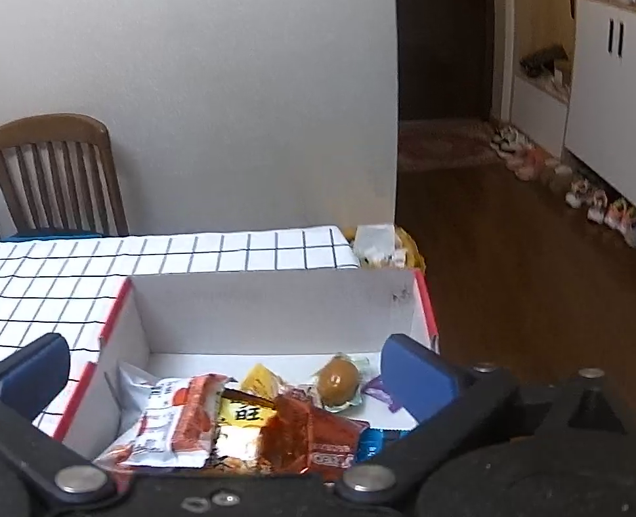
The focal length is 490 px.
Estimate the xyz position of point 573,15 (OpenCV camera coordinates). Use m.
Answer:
(1.331, -1.147, 1.981)

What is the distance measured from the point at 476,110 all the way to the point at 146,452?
308.2cm

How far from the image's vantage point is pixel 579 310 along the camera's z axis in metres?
1.60

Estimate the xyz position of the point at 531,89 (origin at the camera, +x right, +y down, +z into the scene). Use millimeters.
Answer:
(1266, -926, 2511)

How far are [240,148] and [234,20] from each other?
14.05 inches

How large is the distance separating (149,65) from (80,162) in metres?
0.33

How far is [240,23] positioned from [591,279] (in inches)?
62.09

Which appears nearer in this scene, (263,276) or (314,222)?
(263,276)

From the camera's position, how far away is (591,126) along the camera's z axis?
2.02 meters

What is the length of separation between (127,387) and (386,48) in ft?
3.63

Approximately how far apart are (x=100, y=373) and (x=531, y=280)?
1.72 metres

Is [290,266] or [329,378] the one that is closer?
[329,378]

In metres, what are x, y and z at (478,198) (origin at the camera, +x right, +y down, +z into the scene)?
(0.780, -0.275, 2.267)

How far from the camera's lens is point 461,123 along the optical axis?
9.682ft

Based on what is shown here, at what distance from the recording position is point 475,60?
9.087 feet

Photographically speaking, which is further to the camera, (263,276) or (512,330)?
(512,330)

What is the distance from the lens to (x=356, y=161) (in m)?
1.38

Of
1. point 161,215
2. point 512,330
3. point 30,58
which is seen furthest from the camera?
point 512,330

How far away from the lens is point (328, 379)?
43.8cm

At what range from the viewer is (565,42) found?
8.074 feet

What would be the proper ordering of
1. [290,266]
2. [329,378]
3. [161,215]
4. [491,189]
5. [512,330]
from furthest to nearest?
[491,189], [512,330], [161,215], [290,266], [329,378]

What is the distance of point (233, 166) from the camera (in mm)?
1340

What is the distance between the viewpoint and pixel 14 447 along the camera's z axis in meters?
0.06
